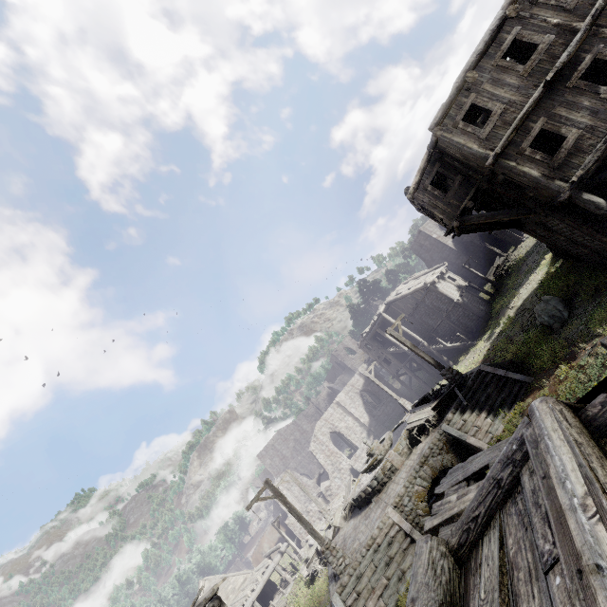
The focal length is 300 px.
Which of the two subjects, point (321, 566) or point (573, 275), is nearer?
point (573, 275)

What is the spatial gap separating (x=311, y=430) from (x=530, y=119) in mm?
55650

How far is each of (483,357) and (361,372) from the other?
19.6 metres

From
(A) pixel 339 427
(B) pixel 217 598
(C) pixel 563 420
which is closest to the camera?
(C) pixel 563 420

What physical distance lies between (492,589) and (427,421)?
1420 centimetres

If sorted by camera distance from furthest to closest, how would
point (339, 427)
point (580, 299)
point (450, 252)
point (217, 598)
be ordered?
point (450, 252)
point (339, 427)
point (217, 598)
point (580, 299)

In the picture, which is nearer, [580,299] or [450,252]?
[580,299]

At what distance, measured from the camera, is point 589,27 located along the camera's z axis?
10.2m

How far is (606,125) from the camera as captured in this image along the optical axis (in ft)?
33.7

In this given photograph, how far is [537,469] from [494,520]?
1119 millimetres

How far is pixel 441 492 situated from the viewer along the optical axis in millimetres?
6055

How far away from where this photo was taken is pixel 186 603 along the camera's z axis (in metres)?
59.1

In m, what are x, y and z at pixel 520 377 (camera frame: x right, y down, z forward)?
(9.71, 3.34, 13.60)

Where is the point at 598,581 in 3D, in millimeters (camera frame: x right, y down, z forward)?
(1409, 1327, 1447)

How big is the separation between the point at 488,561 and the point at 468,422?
12.6 meters

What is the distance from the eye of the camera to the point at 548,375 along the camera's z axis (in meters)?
12.2

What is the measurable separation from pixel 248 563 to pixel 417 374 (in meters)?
61.4

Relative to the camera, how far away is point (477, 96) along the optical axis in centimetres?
1206

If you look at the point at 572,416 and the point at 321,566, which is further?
the point at 321,566

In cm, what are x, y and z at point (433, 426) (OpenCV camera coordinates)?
(654, 616, 1521)

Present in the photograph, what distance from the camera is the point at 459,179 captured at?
14.5 meters

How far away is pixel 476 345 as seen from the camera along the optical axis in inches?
1099

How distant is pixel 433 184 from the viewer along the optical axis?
18.8 m
